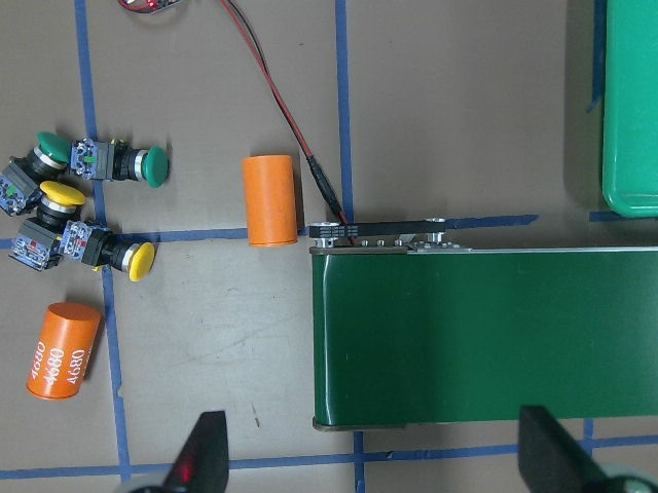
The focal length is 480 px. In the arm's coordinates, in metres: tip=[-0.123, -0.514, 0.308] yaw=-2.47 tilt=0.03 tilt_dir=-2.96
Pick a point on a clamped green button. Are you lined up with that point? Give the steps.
Clamped green button: at (53, 146)
Where the gripper would land: (339, 280)
Error right in the picture: about -0.262 m
Error up in the picture: about 0.122 m
Picture right, in the arm's axes = (cos(yaw), sin(yaw)) = (cos(-2.47), sin(-2.47)) = (-0.783, -0.622)
Picture up, in the arm's axes = (-sin(yaw), cos(yaw)) = (0.622, -0.783)
Move = error right * picture right + error up * picture up = -0.262 * (-0.783, -0.622) + 0.122 * (0.622, -0.783) = (0.281, 0.067) m
Target = tip + move = (-0.123, -0.514) + (0.281, 0.067) = (0.158, -0.447) m
Distance to move = sqrt(0.281^2 + 0.067^2) = 0.289 m
Lined up (within 0.02 m)? 0.289 >= 0.02, so no
